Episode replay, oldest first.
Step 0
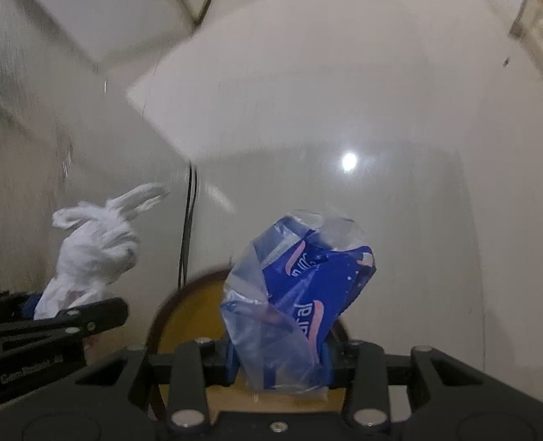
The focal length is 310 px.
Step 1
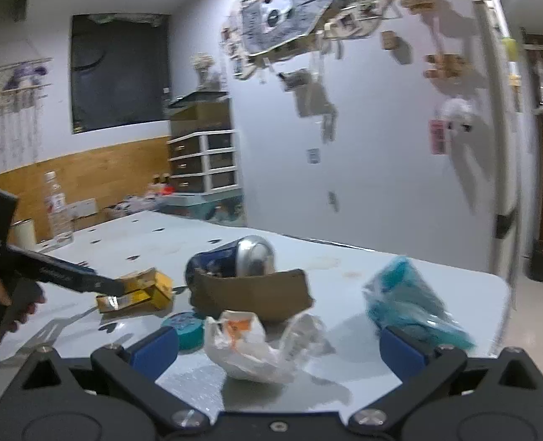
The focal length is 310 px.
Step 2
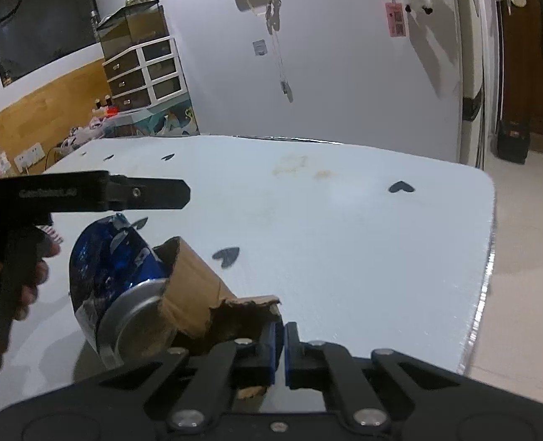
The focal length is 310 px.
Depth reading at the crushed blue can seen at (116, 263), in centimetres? approx. 14.2 cm
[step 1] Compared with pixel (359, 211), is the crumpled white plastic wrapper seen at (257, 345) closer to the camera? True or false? true
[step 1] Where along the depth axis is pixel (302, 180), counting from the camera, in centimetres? approx. 124.3 cm
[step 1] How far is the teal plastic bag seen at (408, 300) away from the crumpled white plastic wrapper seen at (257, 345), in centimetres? approx. 11.7 cm
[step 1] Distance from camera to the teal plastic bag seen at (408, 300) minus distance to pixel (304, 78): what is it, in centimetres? approx. -86.3 cm
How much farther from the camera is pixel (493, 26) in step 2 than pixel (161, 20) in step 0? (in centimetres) 73.8 cm
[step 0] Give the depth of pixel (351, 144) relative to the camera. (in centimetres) approx. 64.2 cm
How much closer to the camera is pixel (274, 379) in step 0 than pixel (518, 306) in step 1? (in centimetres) 125.0 cm
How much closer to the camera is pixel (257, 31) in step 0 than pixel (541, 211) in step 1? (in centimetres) 107.7 cm
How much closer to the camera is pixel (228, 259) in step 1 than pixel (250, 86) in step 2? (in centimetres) 82.9 cm
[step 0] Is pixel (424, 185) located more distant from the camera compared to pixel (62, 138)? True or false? true
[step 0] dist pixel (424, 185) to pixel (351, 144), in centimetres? approx. 17.7 cm
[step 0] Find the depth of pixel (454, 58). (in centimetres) approx. 66.3 cm
